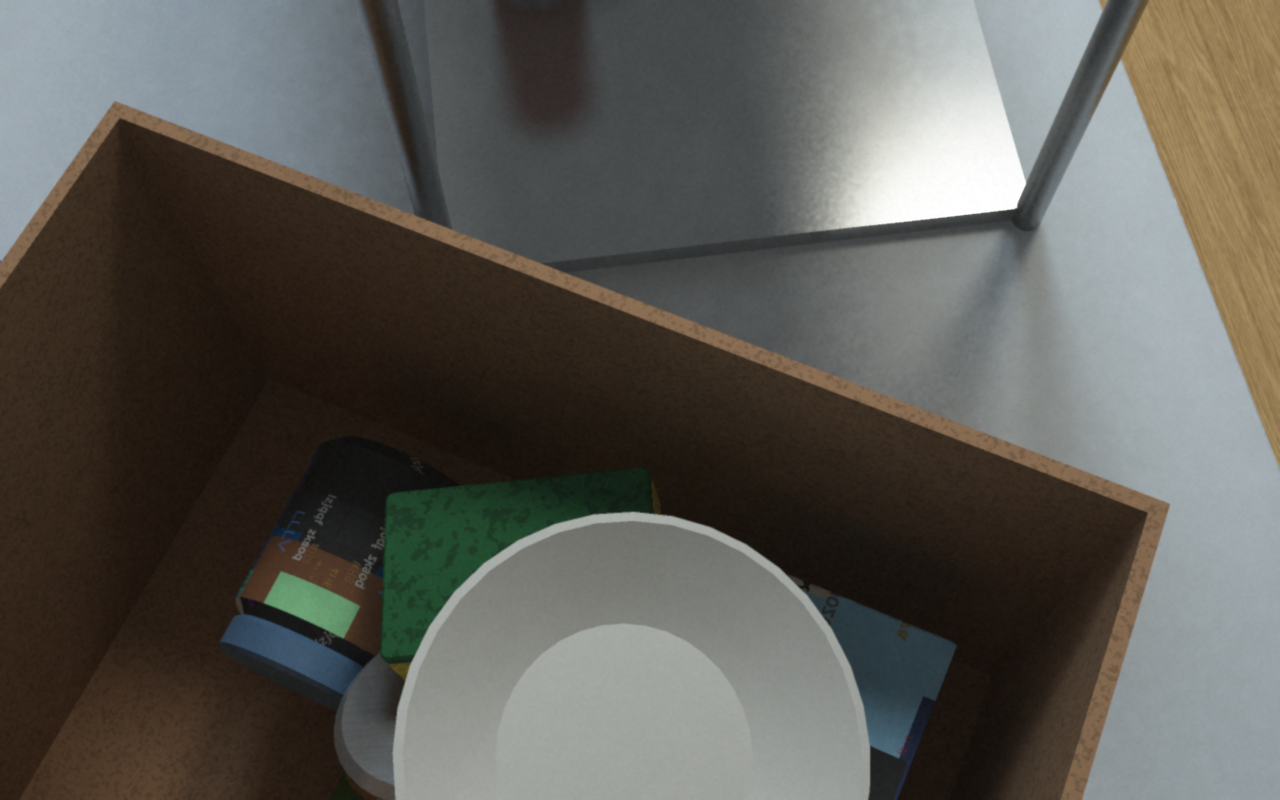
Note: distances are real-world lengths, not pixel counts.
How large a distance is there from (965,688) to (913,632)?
13.3 cm

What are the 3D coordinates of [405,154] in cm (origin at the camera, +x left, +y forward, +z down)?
(9.9, 60.0, -10.4)

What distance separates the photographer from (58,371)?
52.1 cm

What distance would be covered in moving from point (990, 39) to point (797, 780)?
0.47m

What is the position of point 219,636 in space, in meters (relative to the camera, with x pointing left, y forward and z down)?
(0.190, 0.644, 0.107)

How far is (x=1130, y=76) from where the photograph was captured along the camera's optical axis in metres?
1.68

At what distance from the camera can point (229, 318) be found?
24.91 inches

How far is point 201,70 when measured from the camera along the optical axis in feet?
2.54

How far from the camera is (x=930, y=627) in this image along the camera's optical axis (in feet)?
2.01

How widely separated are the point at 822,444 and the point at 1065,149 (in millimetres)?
256

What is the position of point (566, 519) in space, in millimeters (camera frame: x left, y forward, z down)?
(26, 510, 43)

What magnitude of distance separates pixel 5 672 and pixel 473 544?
0.21m

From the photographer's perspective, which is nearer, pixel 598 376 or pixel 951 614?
pixel 598 376

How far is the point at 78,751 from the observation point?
623mm

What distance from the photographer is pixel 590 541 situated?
470 mm

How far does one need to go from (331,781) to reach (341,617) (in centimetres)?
11.6

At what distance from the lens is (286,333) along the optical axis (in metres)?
0.63

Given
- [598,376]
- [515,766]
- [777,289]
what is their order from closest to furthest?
1. [515,766]
2. [598,376]
3. [777,289]

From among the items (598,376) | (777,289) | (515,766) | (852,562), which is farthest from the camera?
(777,289)

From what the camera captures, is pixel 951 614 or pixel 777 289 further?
pixel 777 289

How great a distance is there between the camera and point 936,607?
58.8cm

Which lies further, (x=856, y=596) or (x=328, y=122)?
(x=328, y=122)

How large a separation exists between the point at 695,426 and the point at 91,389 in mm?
233
